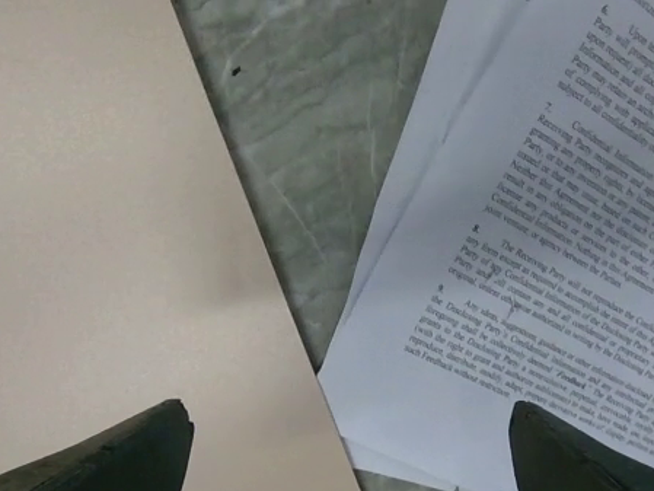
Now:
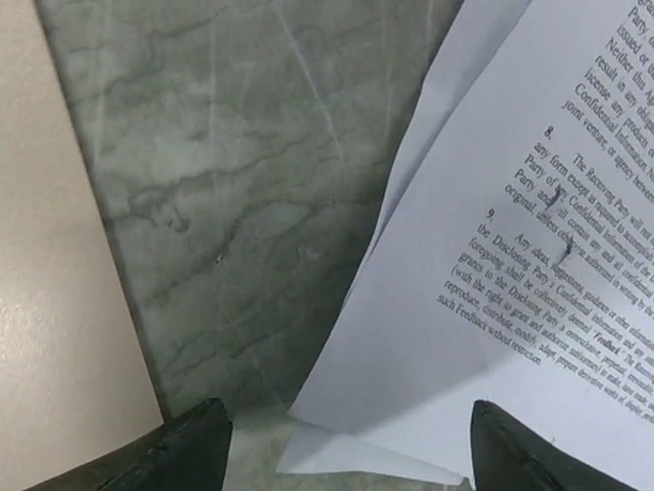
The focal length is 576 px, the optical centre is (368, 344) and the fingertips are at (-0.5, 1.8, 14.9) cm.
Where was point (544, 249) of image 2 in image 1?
[491, 310]
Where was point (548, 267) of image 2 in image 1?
[498, 322]
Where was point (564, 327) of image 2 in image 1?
[525, 367]
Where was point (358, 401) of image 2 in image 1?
[360, 419]
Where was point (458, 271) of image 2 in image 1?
[419, 329]
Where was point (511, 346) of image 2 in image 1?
[479, 382]
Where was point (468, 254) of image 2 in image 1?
[426, 317]
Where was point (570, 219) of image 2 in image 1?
[509, 286]
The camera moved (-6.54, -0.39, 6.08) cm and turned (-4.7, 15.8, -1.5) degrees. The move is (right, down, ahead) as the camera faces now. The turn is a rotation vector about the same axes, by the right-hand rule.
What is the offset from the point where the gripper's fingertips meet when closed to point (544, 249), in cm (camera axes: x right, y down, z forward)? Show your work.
Match in image 1: (491, 310)
Lens distortion: small
Corrected for the turn = (491, 310) rotated by (4.7, -15.8, 1.5) degrees = (332, 264)
Shift in x = 332 - 544 = -212 px
Pixels from centre = 332 - 368 = -36 px
Depth = (focal length * move right - pixels from centre * move ahead) / shift = (576 * (-6.54) - (-36) * 6.08) / (-212) = (-3767.04 - (-218.88)) / (-212) = -3548.16 / (-212) = 16.7 cm
Right of the camera = (x - centre x) * depth / focal length = (544 - 368) * 16.7 / 576 = 5.1 cm
Down from the camera = (y - centre y) * depth / focal length = (249 - 344) * 16.7 / 576 = -2.8 cm
From the fingertips = (right, down, depth) - fingertips = (5.1, -2.8, 16.7) - (-0.5, 1.8, 14.9) = (5.6, -4.6, 1.8) cm
Between the fingers? no
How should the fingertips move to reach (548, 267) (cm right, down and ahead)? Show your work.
Match in image 1: (498, 322)
Lens distortion: small
Corrected for the turn = (498, 322) rotated by (4.7, -15.8, 1.5) degrees = (338, 277)
Shift in x = 338 - 548 = -210 px
Pixels from centre = 338 - 368 = -30 px
Depth = (focal length * move right - pixels from centre * move ahead) / shift = (576 * (-6.54) - (-30) * 6.08) / (-210) = (-3767.04 - (-182.4)) / (-210) = -3584.64 / (-210) = 17.1 cm
Right of the camera = (x - centre x) * depth / focal length = (548 - 368) * 17.1 / 576 = 5.3 cm
Down from the camera = (y - centre y) * depth / focal length = (267 - 344) * 17.1 / 576 = -2.3 cm
From the fingertips = (right, down, depth) - fingertips = (5.3, -2.3, 17.1) - (-0.5, 1.8, 14.9) = (5.8, -4.1, 2.2) cm
Between the fingers? no
